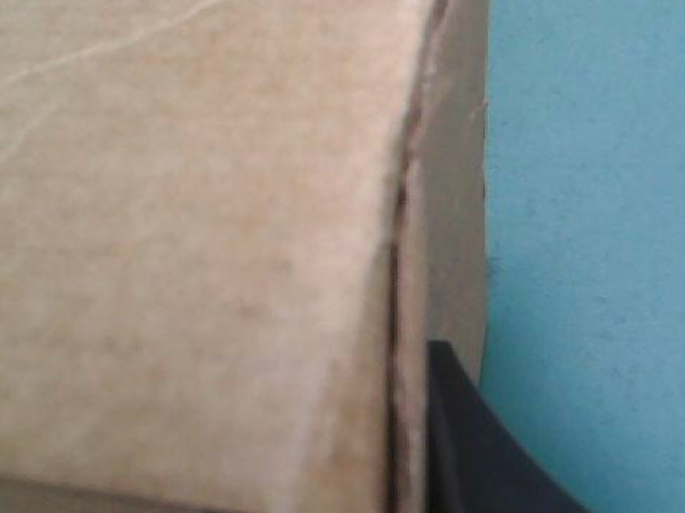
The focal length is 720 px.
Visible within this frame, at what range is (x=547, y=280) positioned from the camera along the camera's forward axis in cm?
24.6

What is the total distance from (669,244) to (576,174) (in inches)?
1.54

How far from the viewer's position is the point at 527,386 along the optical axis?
24.1 centimetres

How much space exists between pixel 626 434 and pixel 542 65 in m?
0.134

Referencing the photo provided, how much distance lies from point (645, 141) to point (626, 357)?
0.250 ft

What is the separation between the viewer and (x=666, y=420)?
0.226 m

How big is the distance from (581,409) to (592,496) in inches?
1.03

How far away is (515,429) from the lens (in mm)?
239

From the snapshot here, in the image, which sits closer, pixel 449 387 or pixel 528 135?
pixel 449 387

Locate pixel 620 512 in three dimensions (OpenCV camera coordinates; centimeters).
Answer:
(8.6, 7.9, 22.5)

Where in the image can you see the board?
(174,183)

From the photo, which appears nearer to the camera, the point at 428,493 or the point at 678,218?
the point at 428,493

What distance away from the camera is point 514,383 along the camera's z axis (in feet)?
0.795

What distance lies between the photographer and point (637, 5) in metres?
0.258

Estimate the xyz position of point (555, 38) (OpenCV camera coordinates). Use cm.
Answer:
(8.1, -8.3, 26.5)

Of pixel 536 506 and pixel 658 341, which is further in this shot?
pixel 658 341

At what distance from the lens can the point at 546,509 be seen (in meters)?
0.074

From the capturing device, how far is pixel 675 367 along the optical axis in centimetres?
22.9
